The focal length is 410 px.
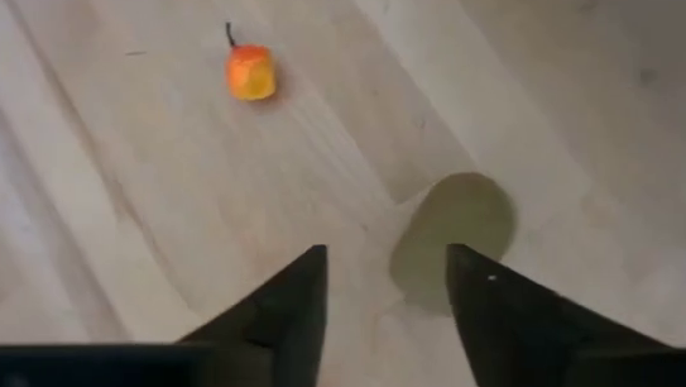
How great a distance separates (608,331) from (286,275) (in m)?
0.058

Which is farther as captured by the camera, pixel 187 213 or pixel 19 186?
pixel 19 186

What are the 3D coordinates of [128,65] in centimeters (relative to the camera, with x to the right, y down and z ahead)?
(-14.1, -8.4, 26.8)

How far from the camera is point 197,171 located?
0.257 metres

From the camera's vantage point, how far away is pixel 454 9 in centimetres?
23.3

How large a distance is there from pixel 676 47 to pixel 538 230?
0.393 feet

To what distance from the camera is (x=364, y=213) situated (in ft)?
0.781

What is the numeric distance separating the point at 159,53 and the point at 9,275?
183 millimetres

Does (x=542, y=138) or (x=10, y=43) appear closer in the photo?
(x=542, y=138)

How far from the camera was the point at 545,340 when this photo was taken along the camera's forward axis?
6.2cm

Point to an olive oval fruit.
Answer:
(451, 237)

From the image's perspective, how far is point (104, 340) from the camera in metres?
0.265

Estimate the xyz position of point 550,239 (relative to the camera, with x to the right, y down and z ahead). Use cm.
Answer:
(11.2, 2.5, 22.0)

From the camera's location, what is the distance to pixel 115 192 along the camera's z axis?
26.7 cm

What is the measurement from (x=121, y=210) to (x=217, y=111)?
0.297ft

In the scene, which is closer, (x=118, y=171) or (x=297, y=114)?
(x=297, y=114)

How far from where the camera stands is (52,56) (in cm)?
27.8

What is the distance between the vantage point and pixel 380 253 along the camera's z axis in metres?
0.236
